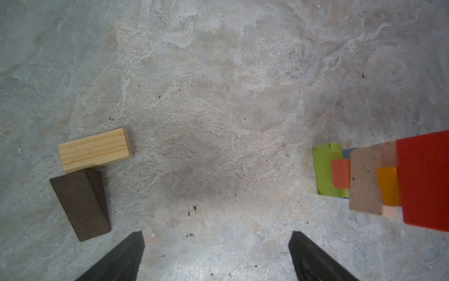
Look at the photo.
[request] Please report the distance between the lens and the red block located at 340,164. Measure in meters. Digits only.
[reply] 0.172
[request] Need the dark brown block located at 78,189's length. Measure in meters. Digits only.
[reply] 0.064
